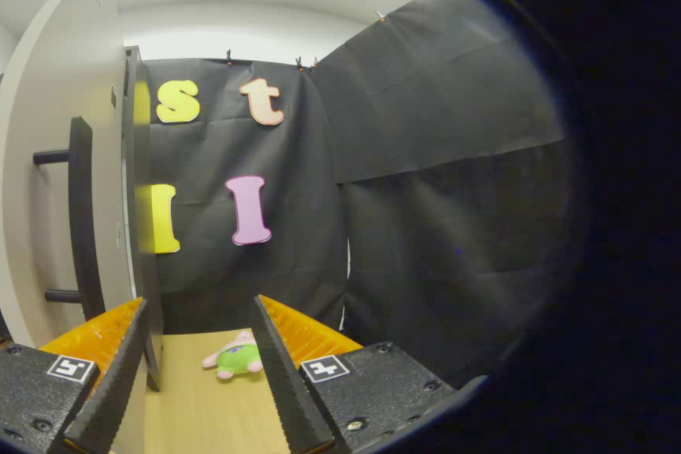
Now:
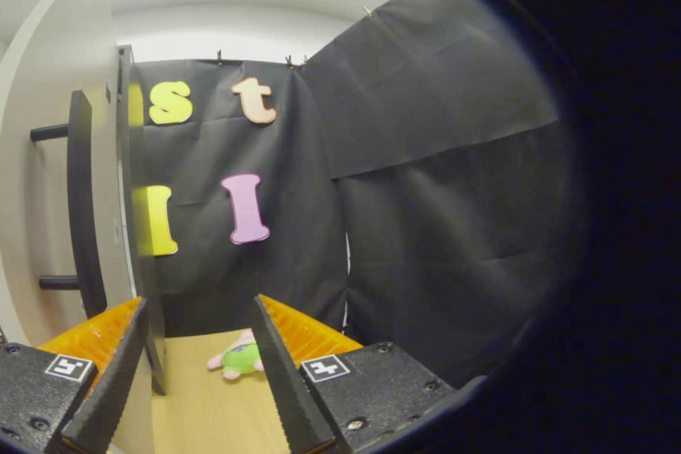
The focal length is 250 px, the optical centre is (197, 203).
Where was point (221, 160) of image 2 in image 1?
[226, 161]
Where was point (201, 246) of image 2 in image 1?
[203, 246]
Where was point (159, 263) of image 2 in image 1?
[160, 261]
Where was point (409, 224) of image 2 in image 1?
[410, 233]
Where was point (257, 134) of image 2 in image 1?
[264, 136]
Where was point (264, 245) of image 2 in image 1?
[266, 247]
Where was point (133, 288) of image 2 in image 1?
[133, 288]
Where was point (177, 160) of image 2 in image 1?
[182, 159]
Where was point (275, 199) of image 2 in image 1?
[279, 202]
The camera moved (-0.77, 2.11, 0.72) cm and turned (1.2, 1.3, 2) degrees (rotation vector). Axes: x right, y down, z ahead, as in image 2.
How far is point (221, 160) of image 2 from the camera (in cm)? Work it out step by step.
Same point in image 1: (226, 161)
Lens distortion: too large to triangulate
Depth by eye ≈ 104.8 cm
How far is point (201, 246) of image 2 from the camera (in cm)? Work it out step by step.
Same point in image 1: (203, 246)
Lens distortion: small
With the camera's turn undone = (203, 246) rotated by (-1.2, -1.3, -2) degrees = (199, 251)
Parallax in y = 251 - 246 = 5 px, too small to triangulate
Depth by eye ≈ 100.1 cm
